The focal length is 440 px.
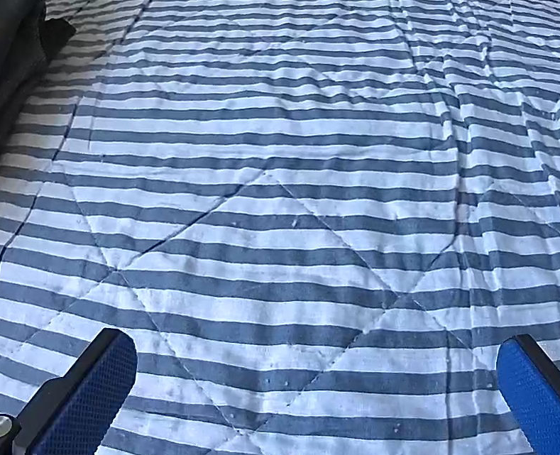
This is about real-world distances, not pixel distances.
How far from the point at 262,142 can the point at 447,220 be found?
12.2 centimetres

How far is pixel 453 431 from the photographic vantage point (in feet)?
0.537

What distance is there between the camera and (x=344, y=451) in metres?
0.164

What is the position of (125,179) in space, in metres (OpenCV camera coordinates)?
(-0.097, -0.029, 0.261)

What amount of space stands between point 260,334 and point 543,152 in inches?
8.34

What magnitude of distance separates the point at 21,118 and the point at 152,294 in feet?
0.689

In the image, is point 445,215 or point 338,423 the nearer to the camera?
point 338,423

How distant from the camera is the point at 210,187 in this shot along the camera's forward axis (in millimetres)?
253

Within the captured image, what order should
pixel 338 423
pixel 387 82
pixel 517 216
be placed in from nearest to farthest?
1. pixel 338 423
2. pixel 517 216
3. pixel 387 82

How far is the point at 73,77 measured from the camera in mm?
334

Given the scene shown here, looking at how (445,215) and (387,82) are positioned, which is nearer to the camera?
(445,215)

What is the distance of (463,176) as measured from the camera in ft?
0.807

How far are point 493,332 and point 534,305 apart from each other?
0.096ft

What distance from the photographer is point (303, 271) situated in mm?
217

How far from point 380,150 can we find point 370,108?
3.9 cm

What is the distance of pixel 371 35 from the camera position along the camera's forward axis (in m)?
0.344

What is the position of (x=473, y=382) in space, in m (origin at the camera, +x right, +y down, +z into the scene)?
(0.086, 0.072, 0.176)

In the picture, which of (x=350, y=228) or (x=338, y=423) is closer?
(x=338, y=423)

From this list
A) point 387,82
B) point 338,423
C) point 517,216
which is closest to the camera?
point 338,423

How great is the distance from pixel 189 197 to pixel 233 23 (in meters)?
0.208

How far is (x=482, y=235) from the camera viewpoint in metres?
0.219

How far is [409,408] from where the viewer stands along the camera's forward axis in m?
0.172

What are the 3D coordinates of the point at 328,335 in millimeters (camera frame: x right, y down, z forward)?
(22, 50, 196)
